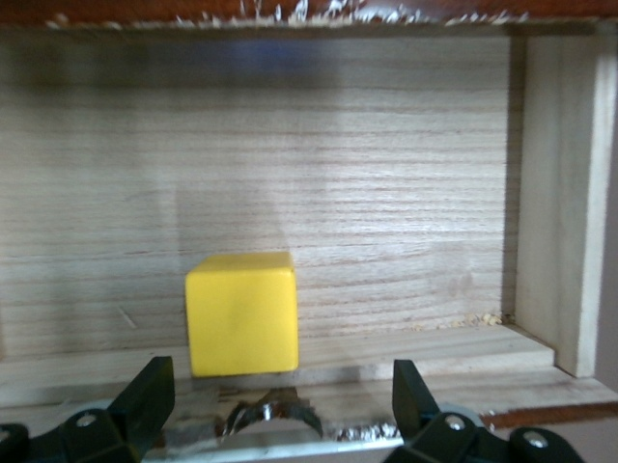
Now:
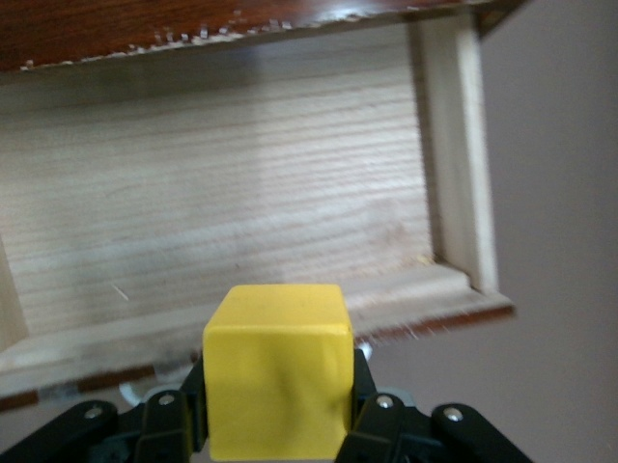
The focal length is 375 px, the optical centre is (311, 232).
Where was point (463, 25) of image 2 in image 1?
[603, 49]
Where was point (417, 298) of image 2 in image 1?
[493, 373]
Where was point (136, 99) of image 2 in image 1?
[179, 88]
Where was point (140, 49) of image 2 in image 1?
[215, 21]
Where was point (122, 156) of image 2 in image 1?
[152, 154]
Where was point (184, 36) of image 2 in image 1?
[278, 12]
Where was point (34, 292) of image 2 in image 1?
[20, 305]
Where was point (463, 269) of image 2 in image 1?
[547, 342]
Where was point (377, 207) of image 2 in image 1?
[445, 252]
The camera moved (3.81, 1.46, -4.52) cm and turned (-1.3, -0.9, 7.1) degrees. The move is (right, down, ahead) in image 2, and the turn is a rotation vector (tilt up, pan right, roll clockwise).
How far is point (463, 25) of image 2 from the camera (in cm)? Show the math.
Same point in image 1: (603, 49)
Lens distortion: small
Without the rotation = (603, 49) rotated by (1.3, 0.9, -7.1) degrees = (590, 0)
Parallax in x = 590 − 463 = 127 px
Pixels from centre = 590 − 311 = 279 px
Depth = (focal length × move right − pixels from centre × move ahead) / parallax = (375 × 3.81 − 279 × (-4.52)) / 127 = (1428.75 − (-1261.08)) / 127 = 2689.83 / 127 = 21.2 cm
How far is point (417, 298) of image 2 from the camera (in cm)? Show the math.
Same point in image 1: (493, 373)
Lens distortion: small
Without the rotation = (493, 373) rotated by (1.3, 0.9, -7.1) degrees = (514, 341)
Parallax in x = 514 − 417 = 97 px
Pixels from centre = 514 − 311 = 203 px
Depth = (focal length × move right − pixels from centre × move ahead) / parallax = (375 × 3.81 − 203 × (-4.52)) / 97 = (1428.75 − (-917.56)) / 97 = 2346.31 / 97 = 24.2 cm
